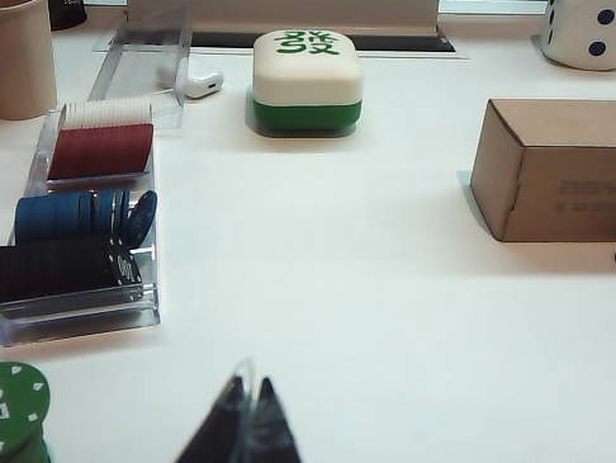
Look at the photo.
Query: The long brown cardboard box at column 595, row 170 on the left side of the tool?
a. Yes
b. No
Result: b.
Query: Tell me whether the jaws would still fall short of the long brown cardboard box once pushed 30 centimetres along their axis.
a. No
b. Yes
Result: a.
